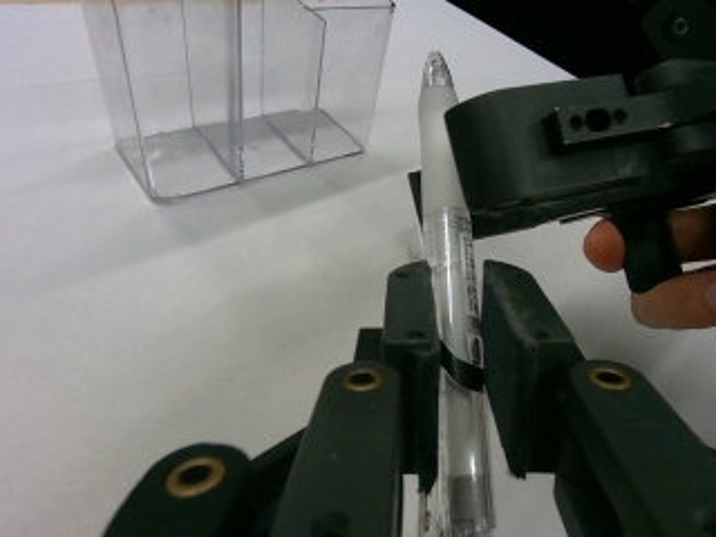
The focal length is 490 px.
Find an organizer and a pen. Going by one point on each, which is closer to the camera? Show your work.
Organizer: at (240, 79), depth ≈ 21.3 cm
Pen: at (457, 509), depth ≈ 8.3 cm
Compare the depths: 8.3 < 21.3
Closer: pen
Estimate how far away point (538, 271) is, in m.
0.26
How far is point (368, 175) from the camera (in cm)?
28.5
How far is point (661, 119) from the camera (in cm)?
10.2
